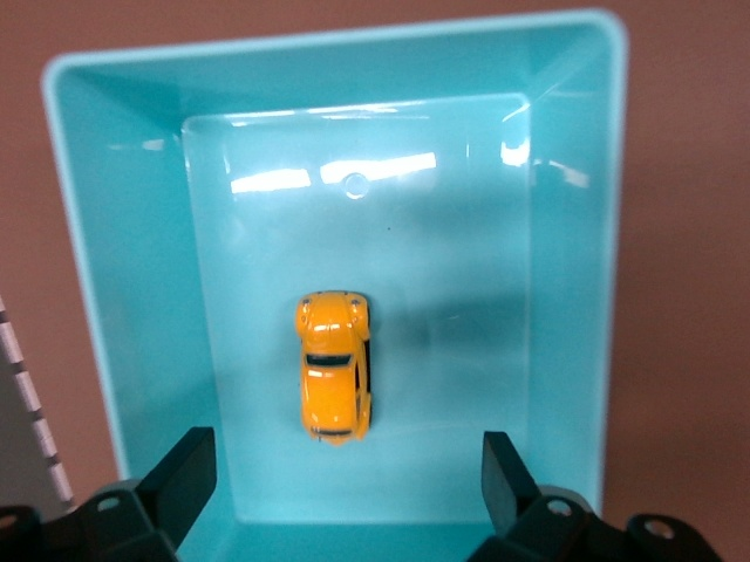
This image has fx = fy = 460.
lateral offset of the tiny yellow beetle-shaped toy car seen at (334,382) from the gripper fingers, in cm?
1.7 centimetres left.
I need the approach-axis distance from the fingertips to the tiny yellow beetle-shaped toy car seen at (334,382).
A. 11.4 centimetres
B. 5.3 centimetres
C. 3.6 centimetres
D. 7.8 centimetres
A. 11.4 centimetres
